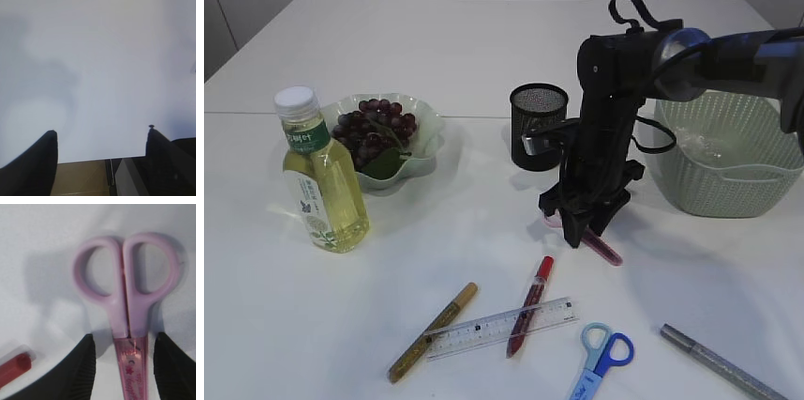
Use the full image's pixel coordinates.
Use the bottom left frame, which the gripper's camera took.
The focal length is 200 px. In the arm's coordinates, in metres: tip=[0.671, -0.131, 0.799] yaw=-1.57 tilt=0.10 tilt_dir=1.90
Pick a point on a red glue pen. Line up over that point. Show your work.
Red glue pen: at (10, 371)
Spot straight below the gripper: (123, 339)
Error right in the picture ≈ -0.066 m
Error up in the picture ≈ -0.017 m
Picture right, in the arm's axes = (cos(yaw), sin(yaw)) = (cos(-1.57), sin(-1.57)) = (0.001, -1.000)
Picture up, in the arm's axes = (-sin(yaw), cos(yaw)) = (1.000, 0.001)
Move = error right · picture right + error up · picture up = -0.066 · (0.001, -1.000) + (-0.017) · (1.000, 0.001) = (-0.017, 0.066) m
Goal = tip + move = (0.671, -0.131) + (-0.017, 0.066) = (0.654, -0.065) m
Distance to move = √((-0.017)² + 0.066²) = 0.068 m
Lined up to begin with (within 0.02 m)? 0.068 ≥ 0.02, so no
